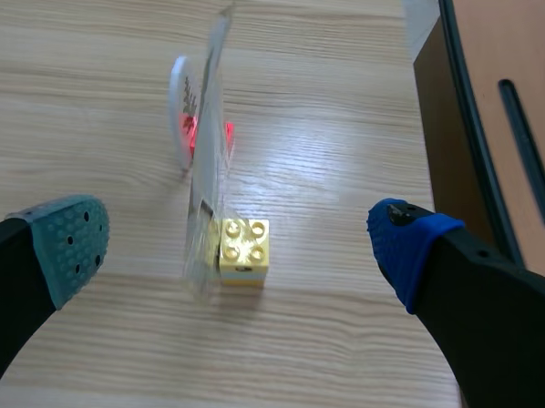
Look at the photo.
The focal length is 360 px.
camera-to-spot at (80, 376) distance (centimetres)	25
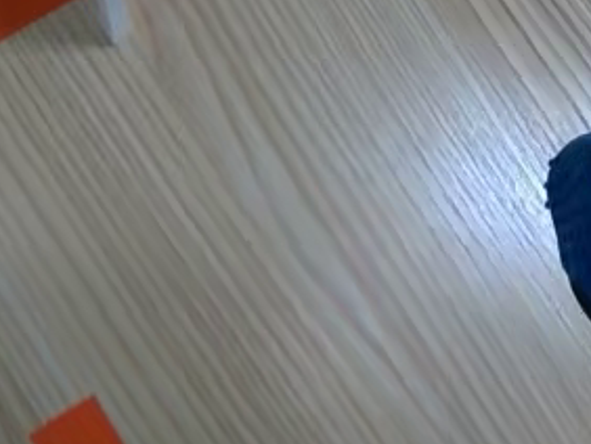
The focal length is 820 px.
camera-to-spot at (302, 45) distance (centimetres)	24
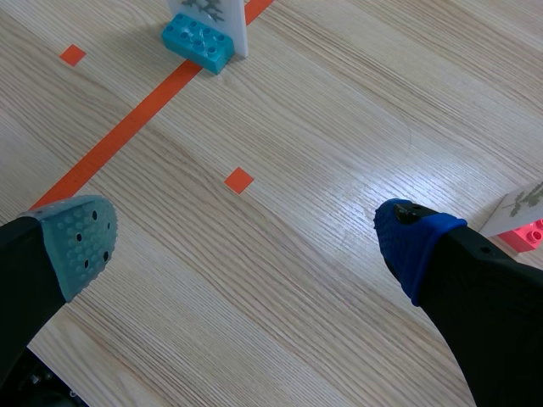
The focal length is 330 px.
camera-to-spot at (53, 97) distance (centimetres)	32
